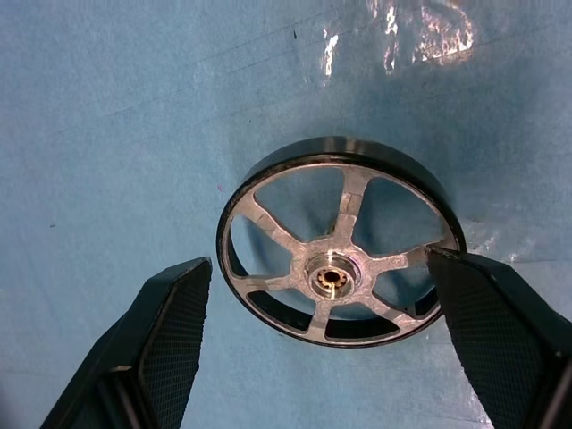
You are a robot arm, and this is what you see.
What's the straight distance from the spoked rotor @ (337, 254) over to the surface at (71, 114)?
6.3in
At what distance from the camera does the spoked rotor @ (337, 254) appear?
4.5in
Say whether the surface at (138, 33) sits closer to the lens than the surface at (53, 231) does. Yes or no?
Yes
quick q: the surface at (71, 114) under 3in from the cam? Yes or no?
No
Depth order question: does the surface at (99, 271) come after the surface at (278, 157) going away from the camera? Yes or no?
Yes
What's the distance from my viewpoint to the surface at (301, 369)?
7.4in
The surface at (295, 244) is how far from the camera?
4.6in
